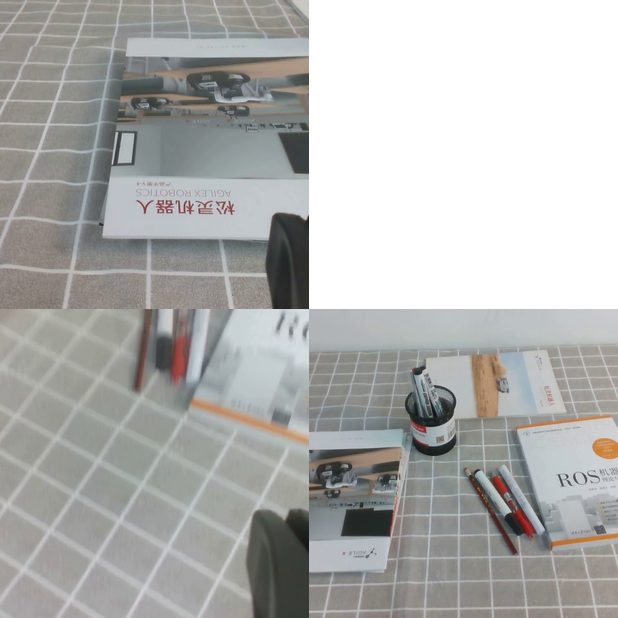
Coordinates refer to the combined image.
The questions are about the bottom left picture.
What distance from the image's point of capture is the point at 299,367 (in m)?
0.37

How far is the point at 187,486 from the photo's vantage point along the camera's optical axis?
0.35m

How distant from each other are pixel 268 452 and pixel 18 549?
23.7cm

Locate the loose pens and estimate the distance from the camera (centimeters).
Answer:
(170, 341), 39.3 centimeters

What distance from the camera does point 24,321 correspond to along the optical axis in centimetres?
41.3

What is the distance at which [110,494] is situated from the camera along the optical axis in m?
0.35

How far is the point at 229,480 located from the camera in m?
0.35

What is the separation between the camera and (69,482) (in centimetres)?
35.0

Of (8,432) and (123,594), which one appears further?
(8,432)

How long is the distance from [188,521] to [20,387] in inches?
8.30

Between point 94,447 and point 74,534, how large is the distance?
84 mm

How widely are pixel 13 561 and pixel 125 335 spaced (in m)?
0.25

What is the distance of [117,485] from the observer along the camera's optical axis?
0.35 meters

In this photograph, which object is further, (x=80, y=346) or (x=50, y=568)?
(x=80, y=346)

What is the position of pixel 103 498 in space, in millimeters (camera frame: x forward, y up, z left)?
(345, -31, 45)

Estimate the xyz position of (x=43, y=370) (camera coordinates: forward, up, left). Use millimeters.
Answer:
(392, 95, 113)

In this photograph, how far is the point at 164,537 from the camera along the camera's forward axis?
33.3 centimetres

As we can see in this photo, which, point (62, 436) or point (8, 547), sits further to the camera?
point (62, 436)
